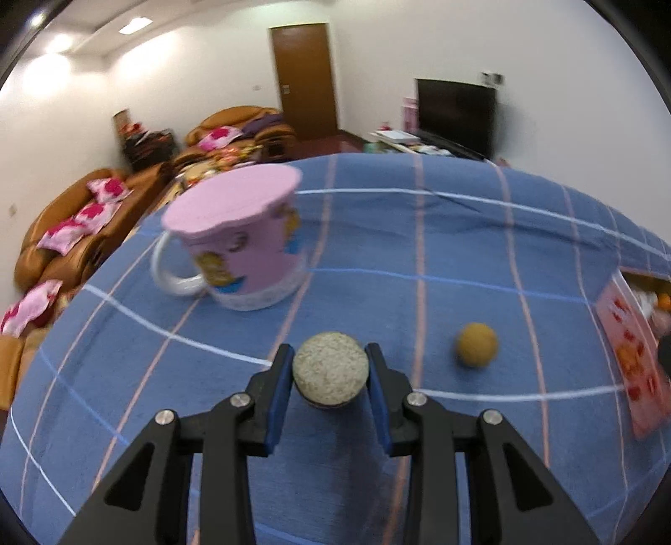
Input: Is there a blue checked cloth in view?
Output: Yep
Input: Give a pixel on a round fruit, and its distance along the optical axis in cm.
Output: (x=330, y=369), 10.1 centimeters
Input: Find a small yellow-brown fruit and give the pixel.
Output: (x=477, y=344)
Input: Check whether the camera can see a pink cartoon mug.
Output: Yep
